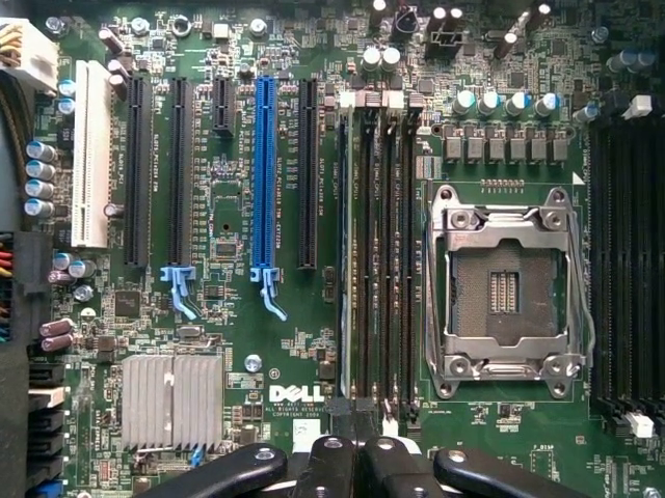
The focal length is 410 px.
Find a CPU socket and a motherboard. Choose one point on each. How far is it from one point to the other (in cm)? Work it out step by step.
CPU socket: at (504, 284), depth ≈ 19.8 cm
Motherboard: at (313, 208), depth ≈ 19.5 cm
Gap across the image ≈ 10.0 cm
Depth gap = 19.8 − 19.5 = 0.3 cm
Straight-line distance = √(gap across the image² + depth gap²) = √(10.0² + 0.3²) = 10.0 cm
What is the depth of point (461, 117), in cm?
20.2
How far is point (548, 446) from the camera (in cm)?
19.9
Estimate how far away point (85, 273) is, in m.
0.192
